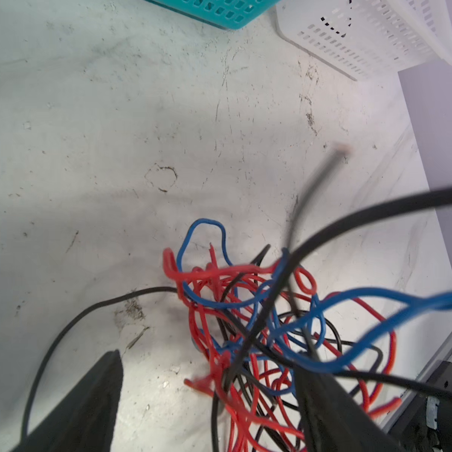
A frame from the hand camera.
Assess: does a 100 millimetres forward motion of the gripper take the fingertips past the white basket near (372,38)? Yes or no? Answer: No
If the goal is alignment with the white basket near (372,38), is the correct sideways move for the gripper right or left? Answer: right
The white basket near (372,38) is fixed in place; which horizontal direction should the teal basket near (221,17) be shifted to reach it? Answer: right
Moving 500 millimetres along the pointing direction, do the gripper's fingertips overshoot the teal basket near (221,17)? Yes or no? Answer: Yes
